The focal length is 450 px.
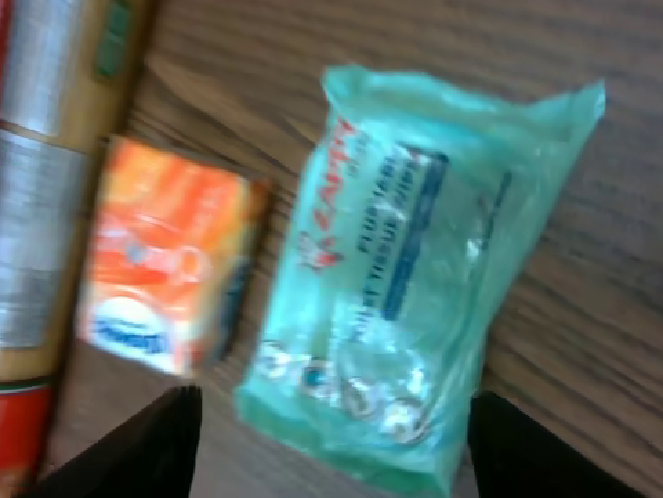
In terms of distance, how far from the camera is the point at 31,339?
17.7 cm

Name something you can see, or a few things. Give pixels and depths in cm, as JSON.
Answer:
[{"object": "teal tissue pack", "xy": [410, 263], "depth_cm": 12.5}]

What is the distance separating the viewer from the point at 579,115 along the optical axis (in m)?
0.117

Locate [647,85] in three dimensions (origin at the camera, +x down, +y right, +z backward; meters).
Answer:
(-0.046, 0.090, -0.125)

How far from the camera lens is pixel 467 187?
0.119 m

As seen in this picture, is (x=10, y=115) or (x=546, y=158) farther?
(x=10, y=115)

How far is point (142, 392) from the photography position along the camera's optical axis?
18.7 cm

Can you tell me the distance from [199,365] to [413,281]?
0.259 feet

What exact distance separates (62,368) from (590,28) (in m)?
0.240

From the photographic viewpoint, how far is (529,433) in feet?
0.233

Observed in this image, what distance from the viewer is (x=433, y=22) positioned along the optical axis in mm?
142

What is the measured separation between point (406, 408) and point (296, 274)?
52 millimetres

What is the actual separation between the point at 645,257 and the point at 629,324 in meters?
0.020

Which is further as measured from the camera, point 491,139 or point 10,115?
point 10,115

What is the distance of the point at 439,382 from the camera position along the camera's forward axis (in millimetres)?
128

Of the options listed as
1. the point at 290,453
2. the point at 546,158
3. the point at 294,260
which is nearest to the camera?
the point at 546,158

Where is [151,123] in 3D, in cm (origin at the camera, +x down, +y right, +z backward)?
(-5.0, -7.2, -17.8)

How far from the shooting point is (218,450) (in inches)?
6.99
